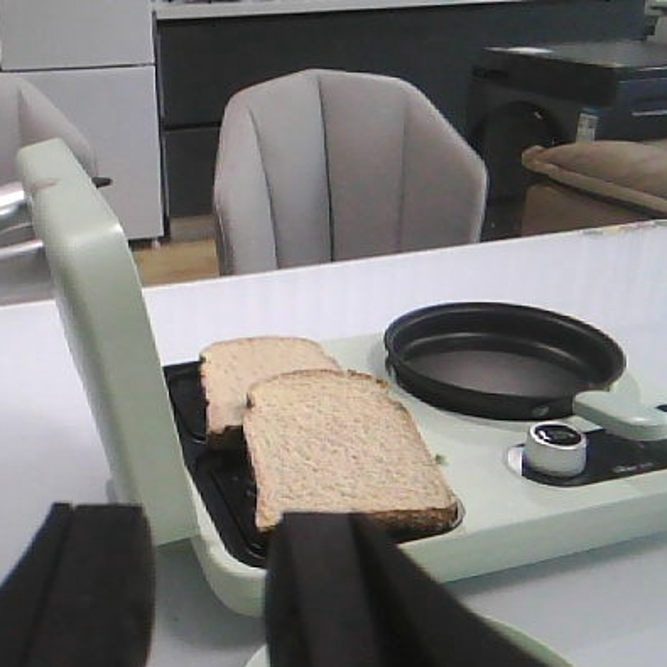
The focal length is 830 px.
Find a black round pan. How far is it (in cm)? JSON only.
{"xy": [483, 358], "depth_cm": 63.7}
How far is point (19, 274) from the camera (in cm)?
36.9
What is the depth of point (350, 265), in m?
1.007
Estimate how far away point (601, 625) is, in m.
0.461
